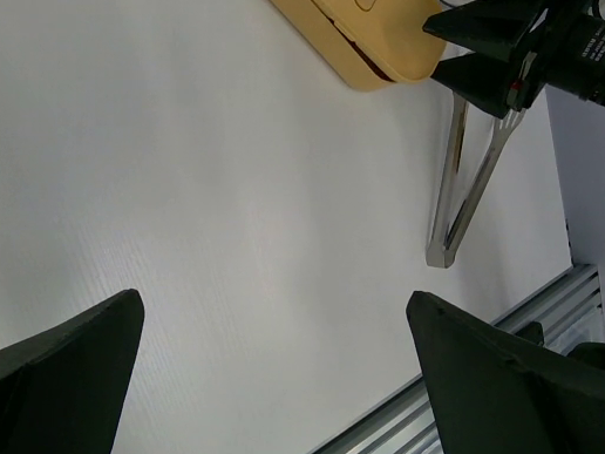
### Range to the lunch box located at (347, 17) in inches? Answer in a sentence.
Seen from the camera, the lunch box located at (347, 17) lies at a depth of 16.2 in.

